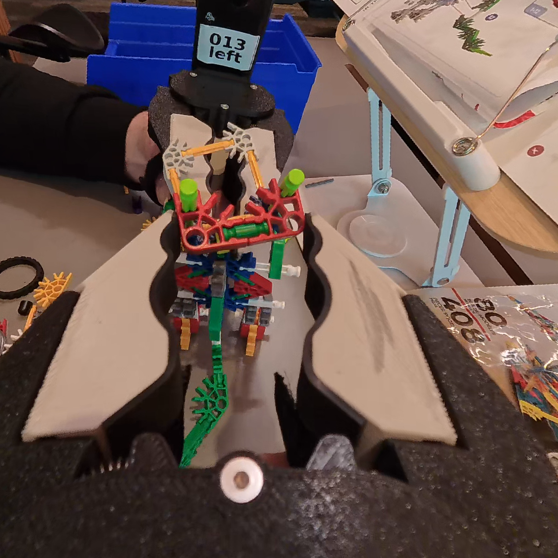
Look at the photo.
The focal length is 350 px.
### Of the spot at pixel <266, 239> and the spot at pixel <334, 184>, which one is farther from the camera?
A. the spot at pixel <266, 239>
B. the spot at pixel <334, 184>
B.

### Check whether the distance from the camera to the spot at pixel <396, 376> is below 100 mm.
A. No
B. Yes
B.

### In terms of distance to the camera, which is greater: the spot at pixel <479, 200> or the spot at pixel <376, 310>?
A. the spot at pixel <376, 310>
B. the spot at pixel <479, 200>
B.

